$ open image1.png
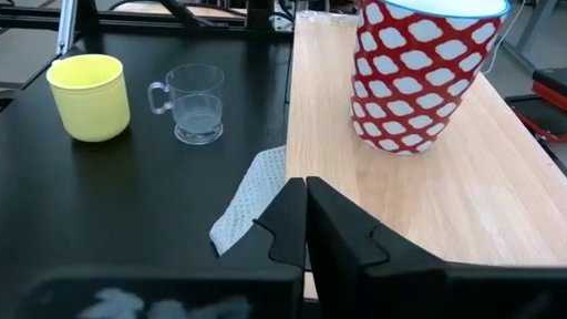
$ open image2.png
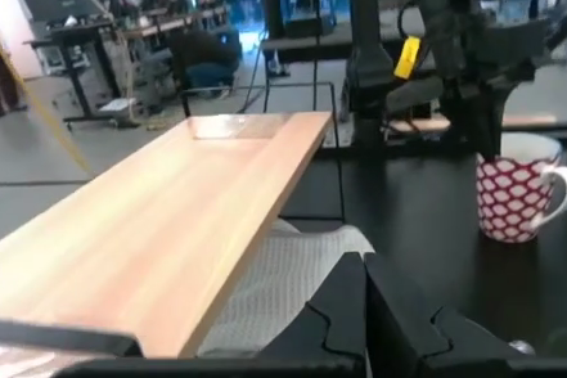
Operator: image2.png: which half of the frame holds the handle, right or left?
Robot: right
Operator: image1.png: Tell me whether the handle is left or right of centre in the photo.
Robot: left
